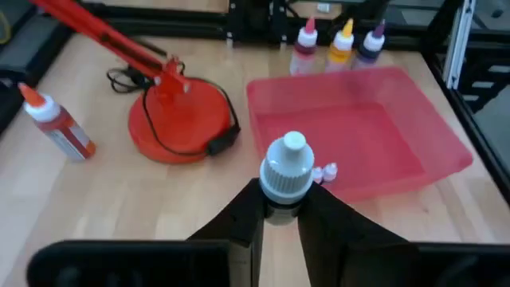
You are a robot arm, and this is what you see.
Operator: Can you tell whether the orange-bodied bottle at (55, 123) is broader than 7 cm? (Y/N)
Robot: N
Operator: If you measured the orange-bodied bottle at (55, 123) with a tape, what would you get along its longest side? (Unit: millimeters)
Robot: I'd put the orange-bodied bottle at (55, 123) at 117 mm.
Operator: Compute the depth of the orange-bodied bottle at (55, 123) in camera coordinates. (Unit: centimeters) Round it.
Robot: Somewhere near 29 cm.
